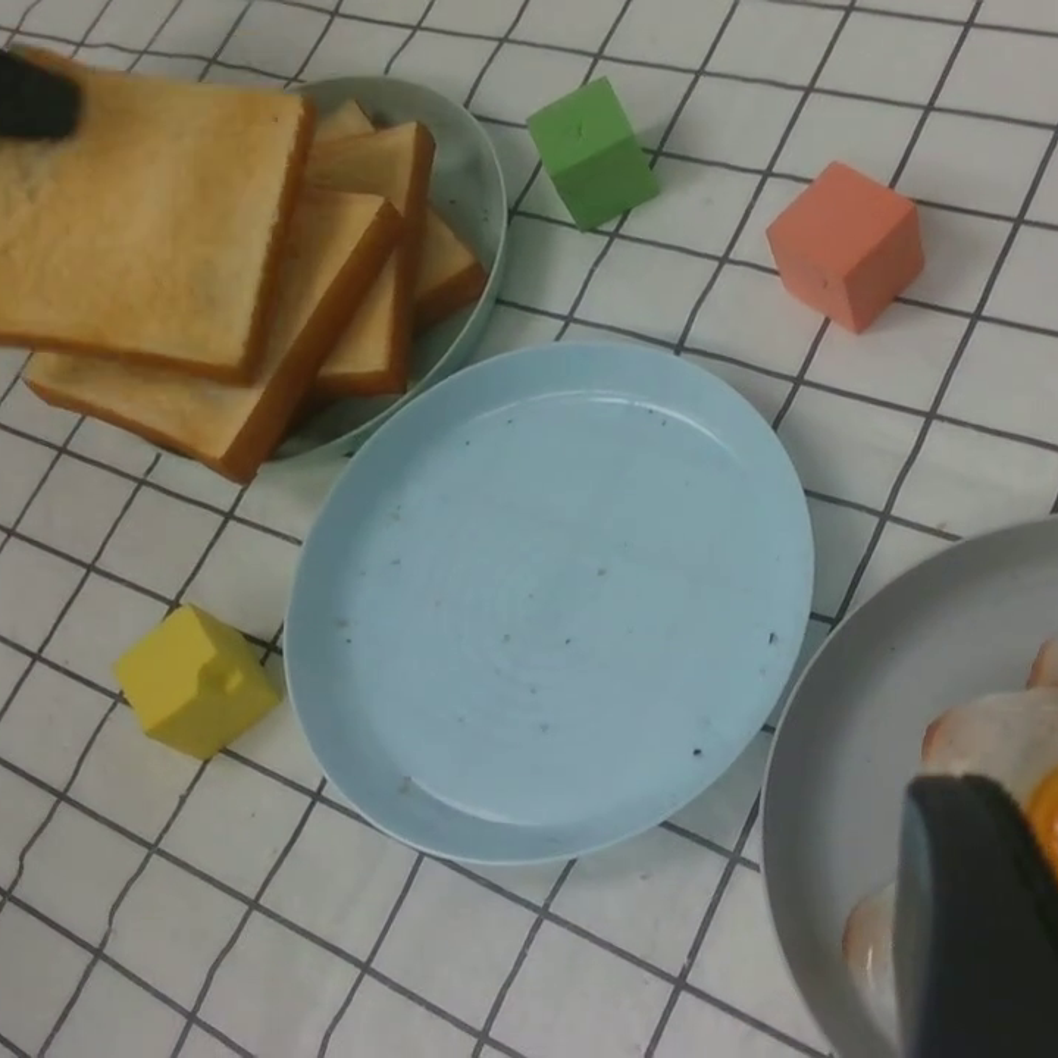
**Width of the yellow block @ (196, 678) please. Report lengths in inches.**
2.0in.

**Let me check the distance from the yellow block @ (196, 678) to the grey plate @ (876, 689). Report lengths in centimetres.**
22.7cm.

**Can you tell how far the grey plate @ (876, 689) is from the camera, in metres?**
0.407m.

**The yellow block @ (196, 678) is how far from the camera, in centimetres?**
45.5cm.

